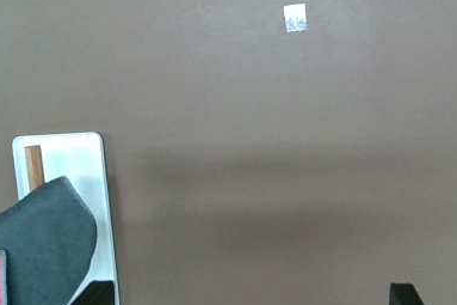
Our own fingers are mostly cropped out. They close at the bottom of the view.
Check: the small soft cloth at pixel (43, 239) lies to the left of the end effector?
yes
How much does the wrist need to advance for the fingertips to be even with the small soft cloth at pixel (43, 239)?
The small soft cloth at pixel (43, 239): 28.0 centimetres.
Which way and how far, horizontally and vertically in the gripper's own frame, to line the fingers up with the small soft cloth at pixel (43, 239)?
Shift 22.7 centimetres left and 8.4 centimetres down.
